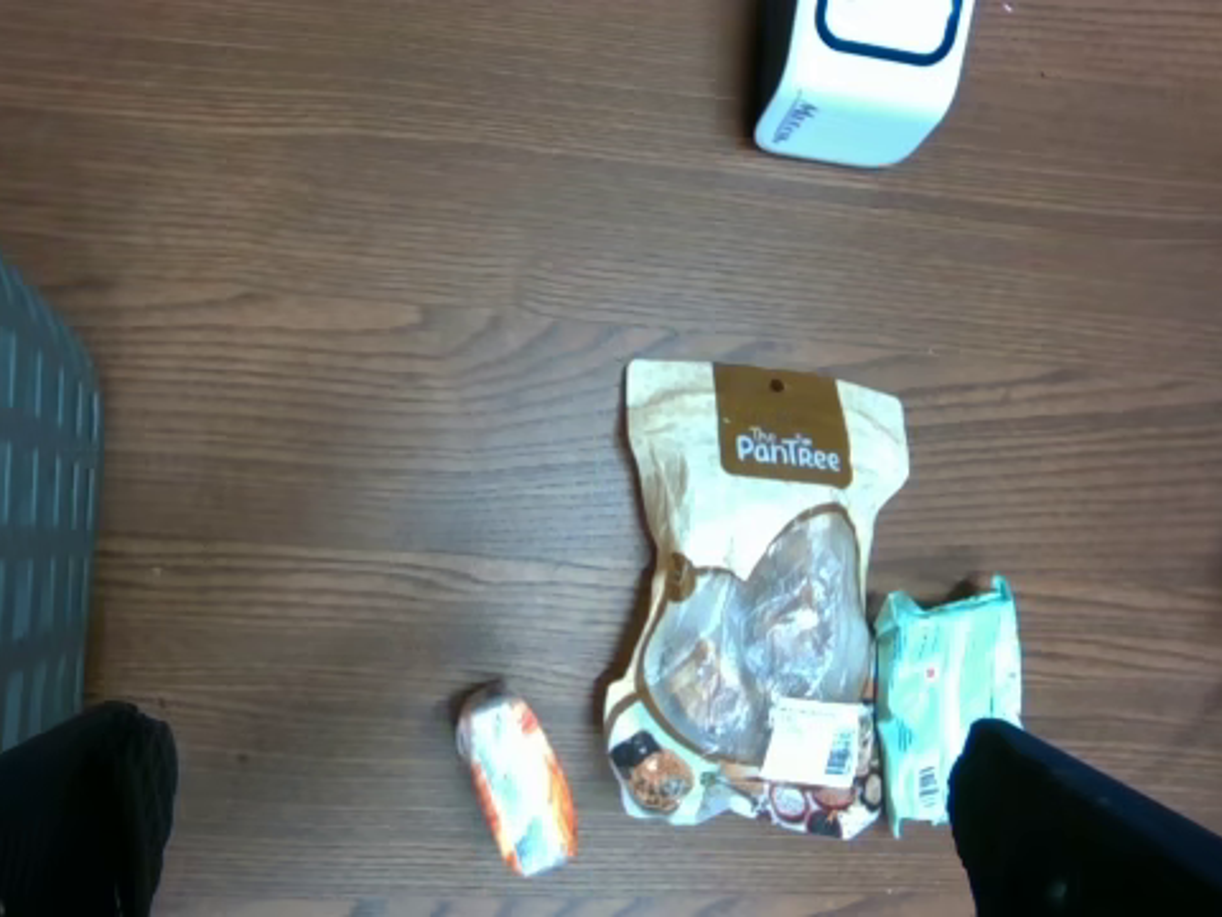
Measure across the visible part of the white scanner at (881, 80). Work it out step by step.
Actual size ≈ 9.4 cm
Edges: (762, 70), (955, 87)
Size in pixels = √((955 - 762)² + (87 - 70)²) = 194 px
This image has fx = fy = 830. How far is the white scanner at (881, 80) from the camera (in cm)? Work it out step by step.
Distance from the camera = focal length × actual size / size in pixels = 830 × 9.4 / 194 = 40.2 cm
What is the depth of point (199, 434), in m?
0.394
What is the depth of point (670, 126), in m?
0.447
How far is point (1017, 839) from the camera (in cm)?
8.3
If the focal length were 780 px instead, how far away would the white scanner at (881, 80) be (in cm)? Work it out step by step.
Distance from the camera = focal length × actual size / size in pixels = 780 × 9.4 / 194 = 37.8 cm
